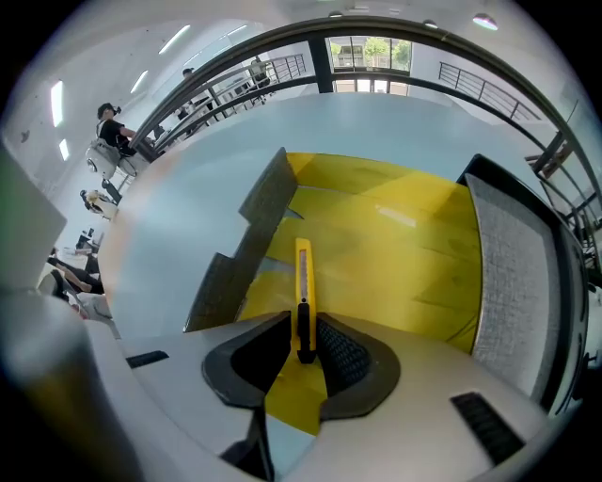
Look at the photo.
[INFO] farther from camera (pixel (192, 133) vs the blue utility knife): Not in view.
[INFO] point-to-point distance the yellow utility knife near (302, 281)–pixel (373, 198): 0.110 m.
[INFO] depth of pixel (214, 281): 0.098 m.
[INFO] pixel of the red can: No red can in view.
